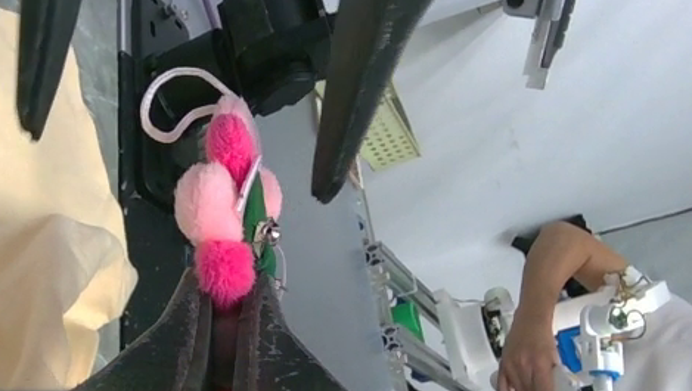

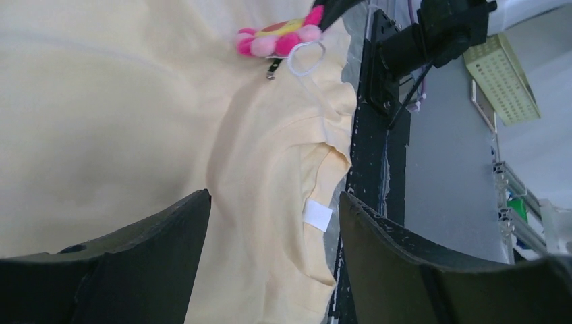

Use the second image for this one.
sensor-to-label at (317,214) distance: 30.1 centimetres
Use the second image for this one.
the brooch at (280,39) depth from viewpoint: 18.0 centimetres
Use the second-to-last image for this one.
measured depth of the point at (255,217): 13.7 centimetres
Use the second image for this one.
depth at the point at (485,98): 78.3 centimetres
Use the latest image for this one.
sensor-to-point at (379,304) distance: 8.3 centimetres
